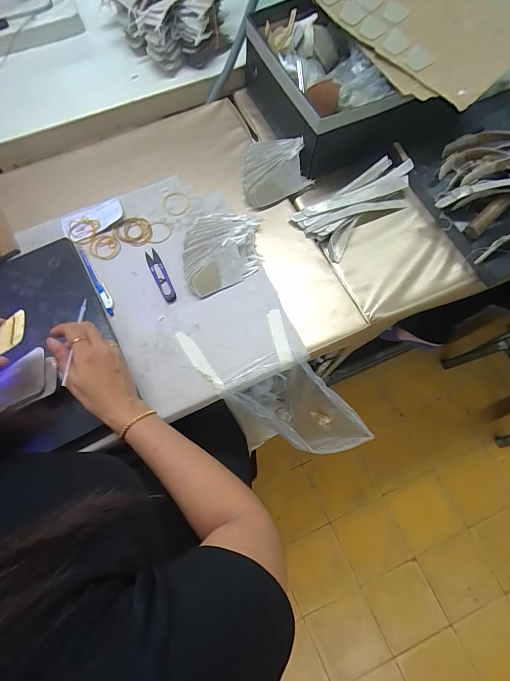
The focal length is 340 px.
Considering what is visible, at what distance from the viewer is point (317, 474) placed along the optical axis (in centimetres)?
110.6

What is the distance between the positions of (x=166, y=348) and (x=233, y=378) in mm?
109

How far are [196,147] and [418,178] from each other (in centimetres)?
38.7

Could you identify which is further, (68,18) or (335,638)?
(335,638)

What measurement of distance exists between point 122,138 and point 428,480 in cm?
124.5

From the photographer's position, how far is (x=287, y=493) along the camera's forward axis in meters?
1.076

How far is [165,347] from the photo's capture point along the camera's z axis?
49.1 centimetres

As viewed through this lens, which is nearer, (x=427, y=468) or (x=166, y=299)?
(x=166, y=299)

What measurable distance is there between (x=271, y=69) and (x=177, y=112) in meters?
0.201

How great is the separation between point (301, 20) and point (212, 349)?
1.760ft

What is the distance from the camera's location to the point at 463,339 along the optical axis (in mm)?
1289

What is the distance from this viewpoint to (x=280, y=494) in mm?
1071

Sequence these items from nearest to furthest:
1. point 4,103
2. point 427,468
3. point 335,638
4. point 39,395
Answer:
point 39,395
point 4,103
point 335,638
point 427,468

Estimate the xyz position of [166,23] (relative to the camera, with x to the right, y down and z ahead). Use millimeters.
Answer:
(-146, -514, 583)

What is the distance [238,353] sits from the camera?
1.594 ft

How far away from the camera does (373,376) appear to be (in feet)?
3.965

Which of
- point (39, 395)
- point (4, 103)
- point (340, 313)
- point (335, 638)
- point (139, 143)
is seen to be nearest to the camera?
point (39, 395)

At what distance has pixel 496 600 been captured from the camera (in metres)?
0.979

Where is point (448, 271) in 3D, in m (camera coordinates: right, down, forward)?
(0.304, -0.106, 0.542)

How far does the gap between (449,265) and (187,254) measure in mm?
413

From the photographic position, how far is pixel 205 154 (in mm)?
618

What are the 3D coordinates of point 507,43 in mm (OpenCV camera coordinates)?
(367, -429, 526)

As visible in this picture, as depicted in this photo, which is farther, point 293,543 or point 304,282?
point 293,543
